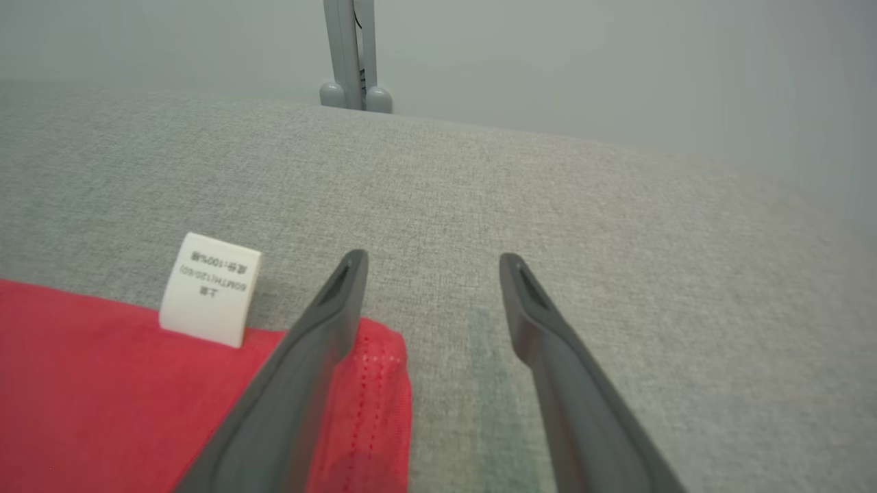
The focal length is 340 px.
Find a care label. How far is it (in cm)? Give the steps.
Position in the image: (211, 283)
Endpoints: (198, 336), (222, 242)
Size in pixels = √((222 - 198)² + (336 - 242)²) = 97 px
Physical size ≈ 3.0 cm
Depth = focal length · physical size / size in pixels = 340 · 3.0 / 97 = 10.5 cm
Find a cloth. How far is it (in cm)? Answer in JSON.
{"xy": [123, 389], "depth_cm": 8.9}
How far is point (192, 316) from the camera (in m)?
0.099
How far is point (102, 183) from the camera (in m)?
0.154
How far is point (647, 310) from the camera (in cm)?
13.6
